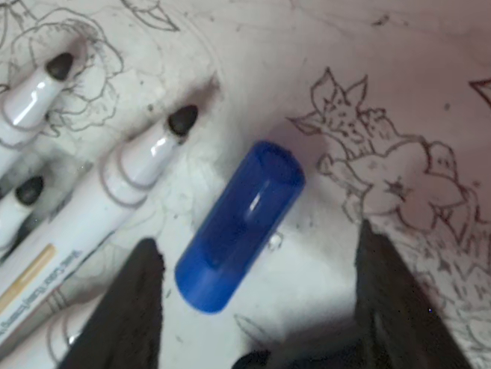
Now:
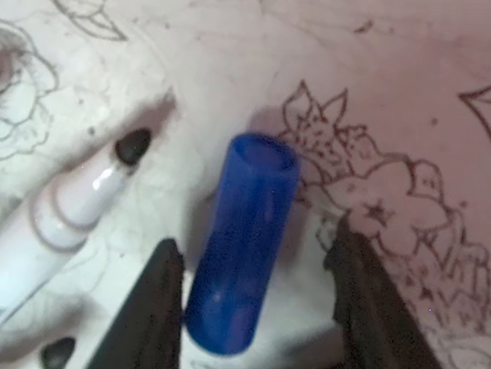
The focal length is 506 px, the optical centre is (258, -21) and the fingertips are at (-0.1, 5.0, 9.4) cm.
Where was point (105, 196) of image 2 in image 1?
[161, 162]
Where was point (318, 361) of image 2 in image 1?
[347, 319]
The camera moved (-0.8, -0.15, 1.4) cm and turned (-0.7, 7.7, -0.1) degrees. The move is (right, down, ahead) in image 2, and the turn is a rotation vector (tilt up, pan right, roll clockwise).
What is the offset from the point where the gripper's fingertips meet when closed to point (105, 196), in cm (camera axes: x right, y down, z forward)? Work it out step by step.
Match in image 1: (161, 162)
Lens distortion: small
Without the rotation = (161, 162) rotated by (0.7, -7.7, 0.1) degrees = (88, 161)
Disparity in y = 161 - 196 = -35 px
Pixels from centre = 161 - (-21) = 182 px
Depth = (focal length * move down - pixels from centre * move ahead) / disparity = (506 * (-0.15) - 182 * 1.4) / (-35) = (-75.9 - 254.8) / (-35) = -330.7 / (-35) = 9.4 cm
Right of the camera ≈ -2.9 cm
Down from the camera ≈ 3.8 cm
Offset = (right, down, depth) - fingertips = (-2.9, 3.8, 9.4) - (-0.1, 5.0, 9.4) = (-2.8, -1.2, 0.0) cm
If I closed now, would that point be between the fingertips? maybe
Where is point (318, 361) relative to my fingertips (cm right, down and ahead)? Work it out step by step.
Match in image 1: (347, 319)
Lens distortion: small
Without the rotation = (347, 319) rotated by (0.7, -7.7, 0.1) degrees = (277, 305)
Disparity in y = 305 - 361 = -56 px
Pixels from centre = 305 - (-21) = 326 px
Depth = (focal length * move down - pixels from centre * move ahead) / disparity = (506 * (-0.15) - 326 * 1.4) / (-56) = (-75.9 - 456.4) / (-56) = -532.3 / (-56) = 9.5 cm
Right of the camera ≈ 1.1 cm
Down from the camera ≈ 6.7 cm
Offset = (right, down, depth) - fingertips = (1.1, 6.7, 9.5) - (-0.1, 5.0, 9.4) = (1.2, 1.7, 0.1) cm
If I closed now, would that point be between the fingertips? maybe
